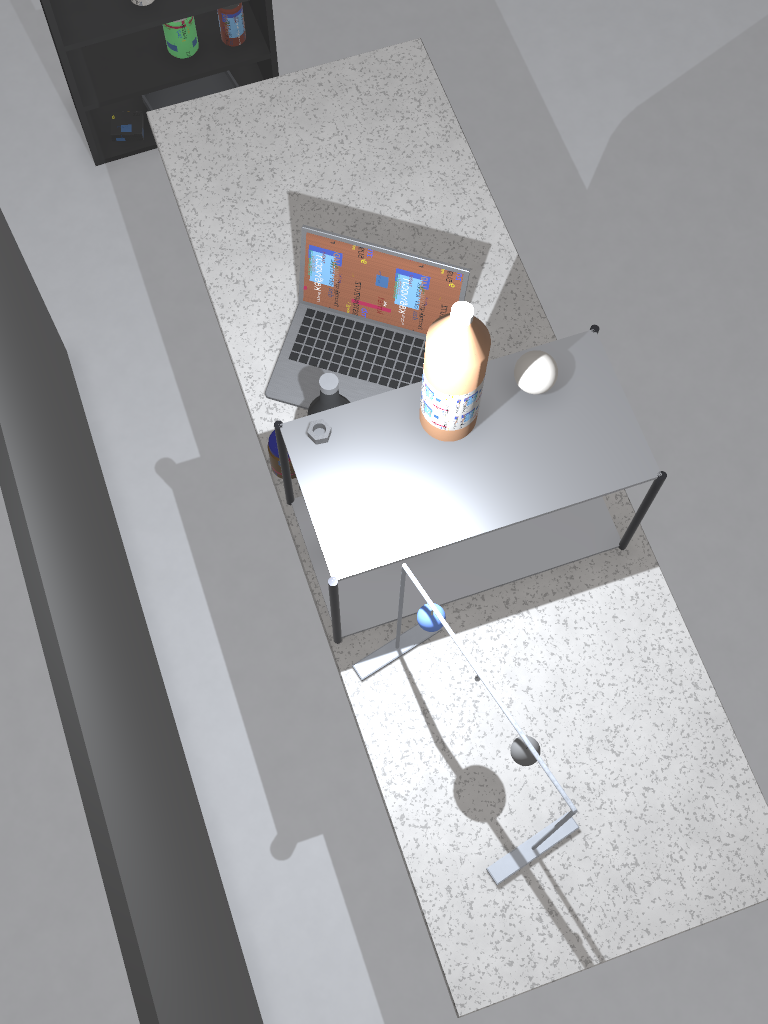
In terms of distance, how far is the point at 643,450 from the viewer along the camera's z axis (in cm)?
188.7

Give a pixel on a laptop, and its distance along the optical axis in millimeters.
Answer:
[360, 317], 2304 millimeters

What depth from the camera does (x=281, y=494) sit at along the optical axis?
7.196ft

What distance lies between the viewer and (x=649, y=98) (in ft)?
11.50

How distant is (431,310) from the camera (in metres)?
2.24

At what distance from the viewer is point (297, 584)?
2.98 m

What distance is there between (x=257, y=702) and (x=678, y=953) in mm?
1071

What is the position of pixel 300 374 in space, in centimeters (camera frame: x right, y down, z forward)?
(-15.1, -24.9, 226.6)

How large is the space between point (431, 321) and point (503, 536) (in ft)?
1.37

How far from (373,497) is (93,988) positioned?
56.31 inches

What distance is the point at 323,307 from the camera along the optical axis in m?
2.31

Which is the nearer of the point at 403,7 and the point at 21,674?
the point at 21,674

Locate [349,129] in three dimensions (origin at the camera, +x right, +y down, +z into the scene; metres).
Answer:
(-0.068, -0.758, 2.477)

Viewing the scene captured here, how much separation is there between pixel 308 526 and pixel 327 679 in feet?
2.67

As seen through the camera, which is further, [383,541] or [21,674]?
[21,674]

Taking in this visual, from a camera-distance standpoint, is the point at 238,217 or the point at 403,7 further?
the point at 403,7

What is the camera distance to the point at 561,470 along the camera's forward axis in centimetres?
187.3

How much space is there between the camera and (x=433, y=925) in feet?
6.35
